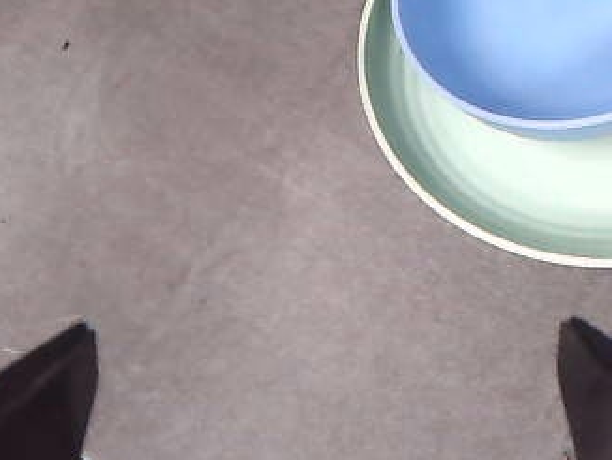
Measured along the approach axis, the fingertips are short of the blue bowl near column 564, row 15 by 10.3 in.
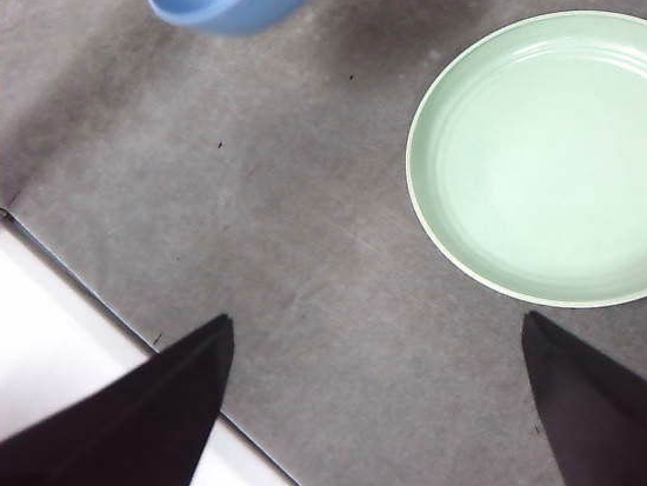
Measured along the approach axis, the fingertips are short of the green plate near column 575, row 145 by 9.1 in.
